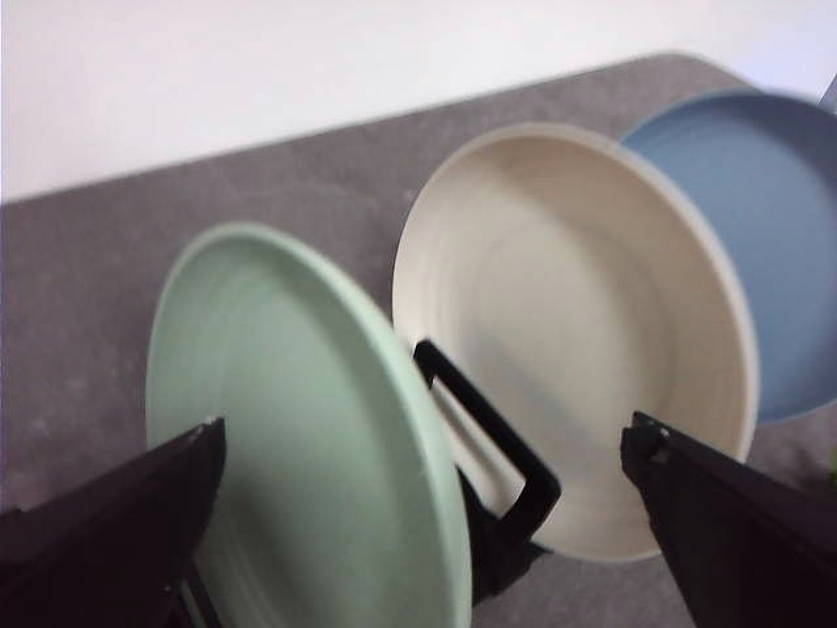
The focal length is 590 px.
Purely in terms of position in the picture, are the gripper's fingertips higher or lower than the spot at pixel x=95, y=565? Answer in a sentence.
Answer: In the picture, the gripper's fingertips appear higher than the spot at pixel x=95, y=565.
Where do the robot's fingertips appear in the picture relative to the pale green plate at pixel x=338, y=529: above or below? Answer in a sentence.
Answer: In the picture, the robot's fingertips are above the pale green plate at pixel x=338, y=529.
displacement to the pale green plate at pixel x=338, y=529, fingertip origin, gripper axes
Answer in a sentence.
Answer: Your fingertips get to the pale green plate at pixel x=338, y=529 if you move the hand 33 millimetres to the left, 78 millimetres down and 62 millimetres forward.
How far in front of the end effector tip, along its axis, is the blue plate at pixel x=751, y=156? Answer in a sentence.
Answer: Measured along the approach axis, the fingertips are short of the blue plate at pixel x=751, y=156 by 259 millimetres.
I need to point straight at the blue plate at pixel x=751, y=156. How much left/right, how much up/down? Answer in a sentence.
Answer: Relative to where the gripper currently aims, the blue plate at pixel x=751, y=156 lies 196 millimetres to the right and 35 millimetres up.
